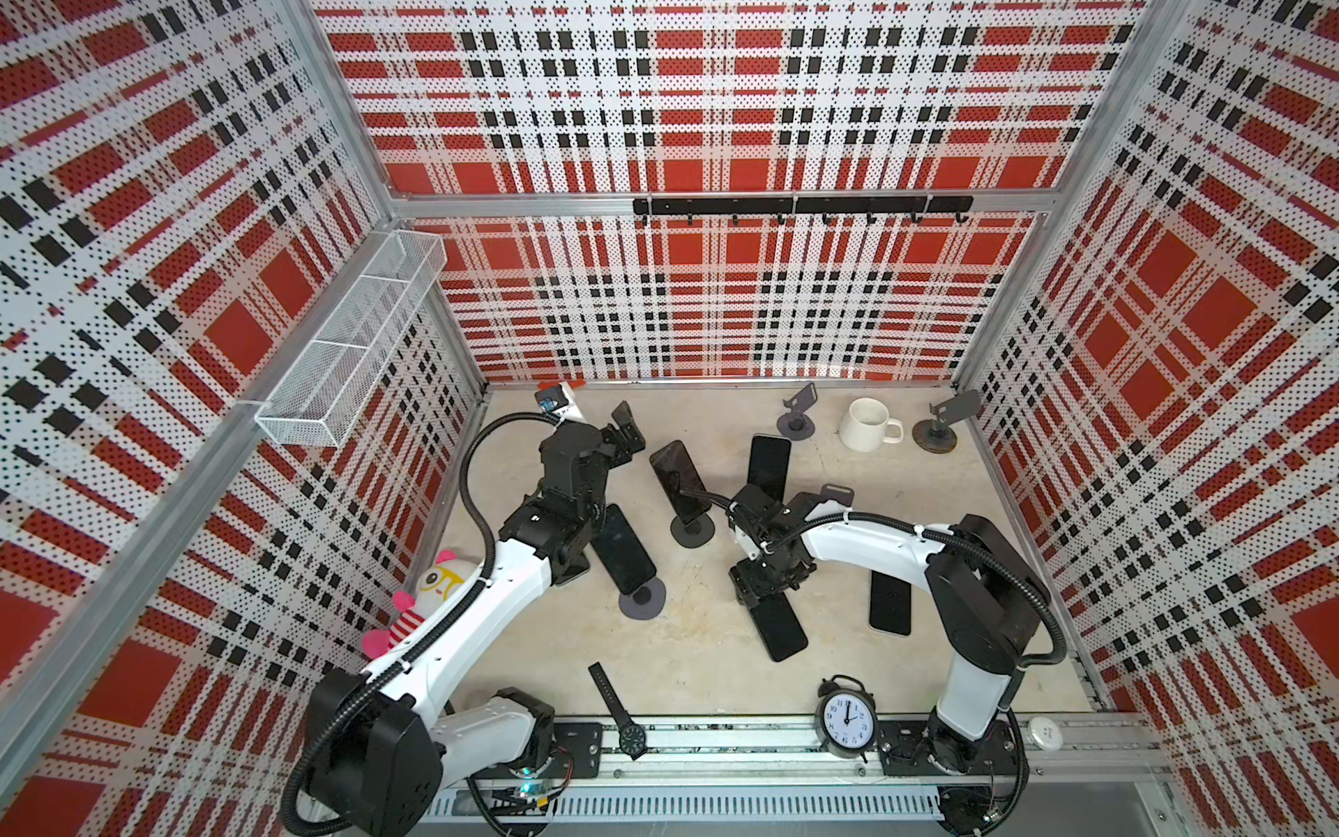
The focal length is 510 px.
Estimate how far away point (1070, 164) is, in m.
0.865
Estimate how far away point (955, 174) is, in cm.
89.3
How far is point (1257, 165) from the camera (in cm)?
60.8
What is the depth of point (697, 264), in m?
1.038
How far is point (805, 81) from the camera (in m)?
0.778
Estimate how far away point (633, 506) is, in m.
1.035
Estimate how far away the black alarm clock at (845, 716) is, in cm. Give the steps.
Physical size ≈ 9.2 cm
Edge pixels: (814, 711), (876, 722)
Size in pixels = sqrt((876 - 814)^2 + (722 - 711)^2) = 63 px
Distance from the camera = focal length * physical size / size in pixels = 510 * 9.2 / 63 = 74.5 cm
